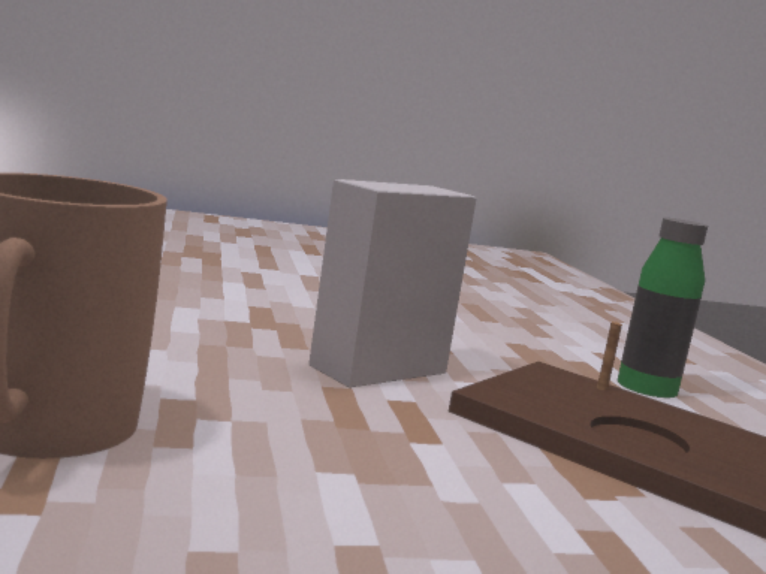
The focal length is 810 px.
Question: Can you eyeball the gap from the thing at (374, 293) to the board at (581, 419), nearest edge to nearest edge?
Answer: roughly 0.040m

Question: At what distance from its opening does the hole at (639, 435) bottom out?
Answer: roughly 0.005m

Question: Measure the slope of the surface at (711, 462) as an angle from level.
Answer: roughly 0 degrees

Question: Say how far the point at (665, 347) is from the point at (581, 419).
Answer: roughly 0.133m

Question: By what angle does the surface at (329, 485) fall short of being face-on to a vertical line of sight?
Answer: roughly 0 degrees

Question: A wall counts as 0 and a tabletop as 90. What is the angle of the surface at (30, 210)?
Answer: roughly 0 degrees

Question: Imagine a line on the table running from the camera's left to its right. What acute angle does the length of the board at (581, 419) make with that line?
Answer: roughly 38 degrees

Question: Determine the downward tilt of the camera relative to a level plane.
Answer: roughly 12 degrees

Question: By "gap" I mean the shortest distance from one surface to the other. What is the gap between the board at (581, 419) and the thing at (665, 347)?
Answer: roughly 0.046m

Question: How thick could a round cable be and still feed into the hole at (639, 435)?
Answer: roughly 0.053m

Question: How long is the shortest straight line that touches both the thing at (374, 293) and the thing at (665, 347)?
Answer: roughly 0.133m

